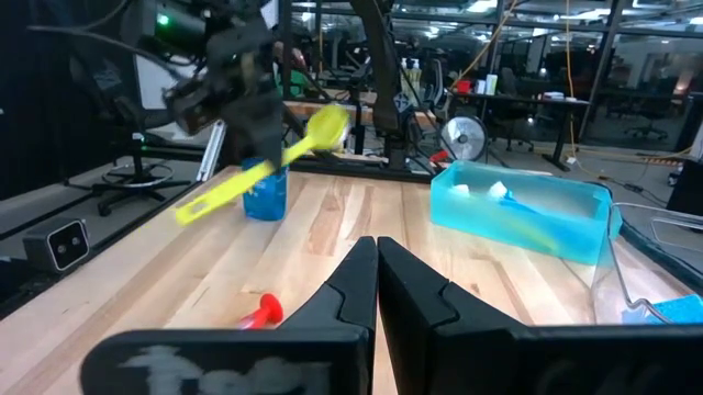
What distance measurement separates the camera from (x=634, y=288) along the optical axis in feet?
1.44

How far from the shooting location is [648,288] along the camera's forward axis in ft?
1.44

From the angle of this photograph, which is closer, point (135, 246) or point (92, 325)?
point (92, 325)

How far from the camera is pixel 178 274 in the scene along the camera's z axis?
1.302 ft

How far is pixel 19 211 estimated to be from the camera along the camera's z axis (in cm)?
244.7

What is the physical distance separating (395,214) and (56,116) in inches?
129.16

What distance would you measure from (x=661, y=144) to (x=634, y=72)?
978mm

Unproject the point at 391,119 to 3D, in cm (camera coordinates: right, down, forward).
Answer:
(8.2, -15.4, 70.1)

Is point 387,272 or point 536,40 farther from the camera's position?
point 536,40

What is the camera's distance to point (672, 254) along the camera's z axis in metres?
0.51

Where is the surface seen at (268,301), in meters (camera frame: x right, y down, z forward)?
(-0.076, 0.097, 0.333)

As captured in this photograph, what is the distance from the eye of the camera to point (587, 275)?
458 millimetres

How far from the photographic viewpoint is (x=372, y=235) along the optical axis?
1.723 feet

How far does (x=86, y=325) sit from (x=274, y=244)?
8.58 inches

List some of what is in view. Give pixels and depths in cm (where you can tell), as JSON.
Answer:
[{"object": "brush", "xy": [264, 164], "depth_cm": 35.1}, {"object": "lone bottle", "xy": [264, 190]}]

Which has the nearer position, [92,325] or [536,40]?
[92,325]

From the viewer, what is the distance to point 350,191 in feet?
2.26
